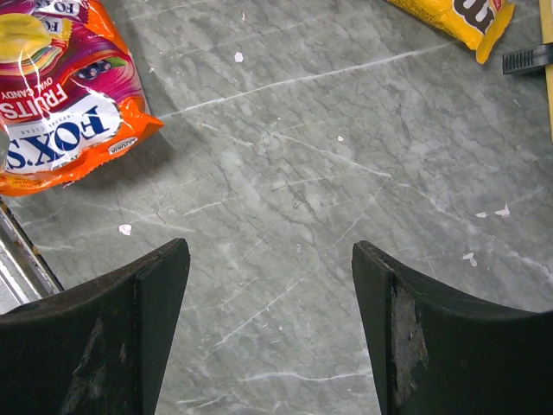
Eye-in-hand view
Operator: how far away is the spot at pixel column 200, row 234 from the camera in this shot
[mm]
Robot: 265 mm
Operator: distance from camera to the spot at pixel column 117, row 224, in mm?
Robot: 269 mm
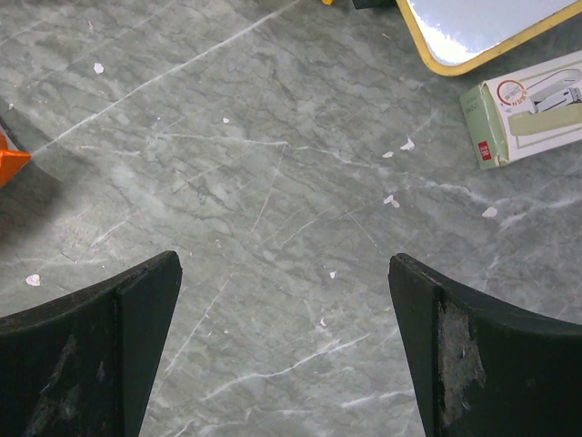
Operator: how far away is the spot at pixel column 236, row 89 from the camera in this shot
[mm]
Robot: 253 mm
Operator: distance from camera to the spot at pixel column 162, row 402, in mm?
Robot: 262 mm
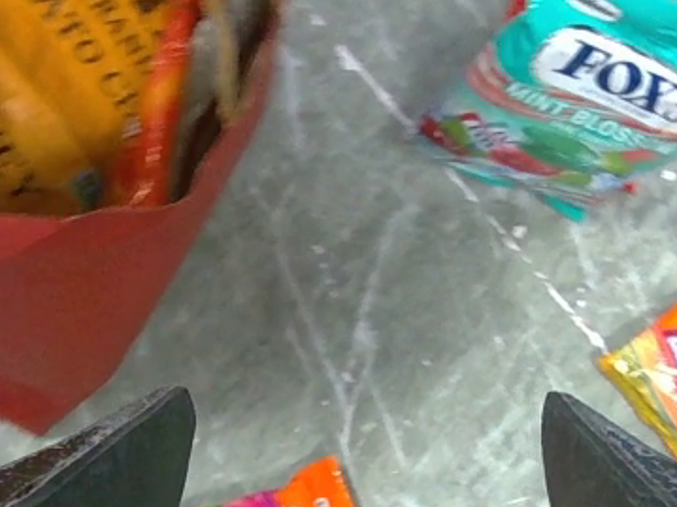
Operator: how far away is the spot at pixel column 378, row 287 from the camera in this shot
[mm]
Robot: 459 mm
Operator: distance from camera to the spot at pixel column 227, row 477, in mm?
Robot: 422 mm
